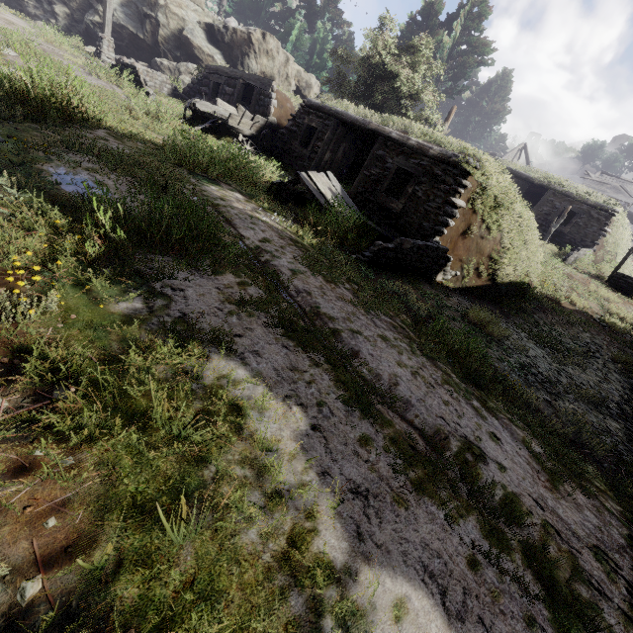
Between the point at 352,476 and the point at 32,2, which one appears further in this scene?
the point at 32,2

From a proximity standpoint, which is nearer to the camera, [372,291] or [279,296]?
[279,296]

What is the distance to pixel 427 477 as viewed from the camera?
8.52 ft

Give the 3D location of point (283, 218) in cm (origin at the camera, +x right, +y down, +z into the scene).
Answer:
(-74, -221, 710)

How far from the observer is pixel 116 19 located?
19.1 m

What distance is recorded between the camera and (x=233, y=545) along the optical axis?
1.67 meters

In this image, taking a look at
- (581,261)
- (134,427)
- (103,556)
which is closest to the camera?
(103,556)

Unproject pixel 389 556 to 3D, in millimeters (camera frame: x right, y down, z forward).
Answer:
(434, 1431, 1888)

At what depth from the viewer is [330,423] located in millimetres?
2584

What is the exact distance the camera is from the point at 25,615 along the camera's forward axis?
1252 mm

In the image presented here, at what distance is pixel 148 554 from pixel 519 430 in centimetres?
394

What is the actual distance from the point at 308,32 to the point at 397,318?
45.6 m

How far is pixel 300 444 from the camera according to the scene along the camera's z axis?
2266 millimetres

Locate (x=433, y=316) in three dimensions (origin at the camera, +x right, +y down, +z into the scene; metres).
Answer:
(2.31, -0.01, 6.23)

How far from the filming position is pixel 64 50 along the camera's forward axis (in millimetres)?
12727

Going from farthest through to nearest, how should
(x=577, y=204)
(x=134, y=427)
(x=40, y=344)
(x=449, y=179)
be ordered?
1. (x=577, y=204)
2. (x=449, y=179)
3. (x=40, y=344)
4. (x=134, y=427)

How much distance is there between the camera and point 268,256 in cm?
490

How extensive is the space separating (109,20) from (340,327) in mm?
21979

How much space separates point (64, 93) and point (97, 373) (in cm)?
679

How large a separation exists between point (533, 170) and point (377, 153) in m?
15.9

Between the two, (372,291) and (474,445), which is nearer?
(474,445)

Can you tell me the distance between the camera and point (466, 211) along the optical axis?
8.80m

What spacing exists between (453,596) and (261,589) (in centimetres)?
116
